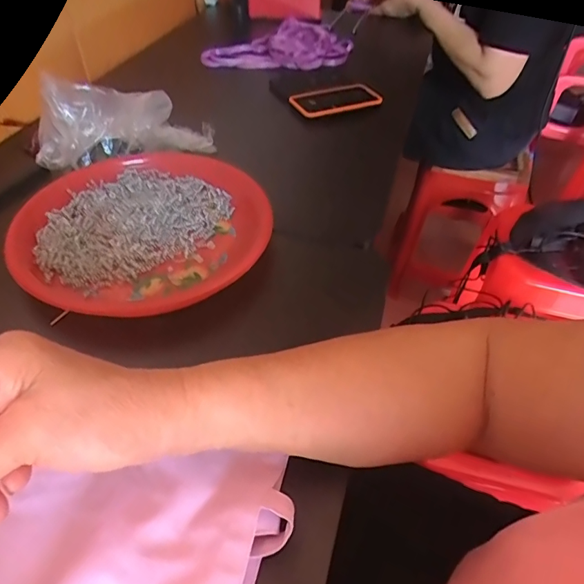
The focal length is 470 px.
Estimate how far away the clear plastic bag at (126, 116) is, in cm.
53.7
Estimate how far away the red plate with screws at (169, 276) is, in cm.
47.0
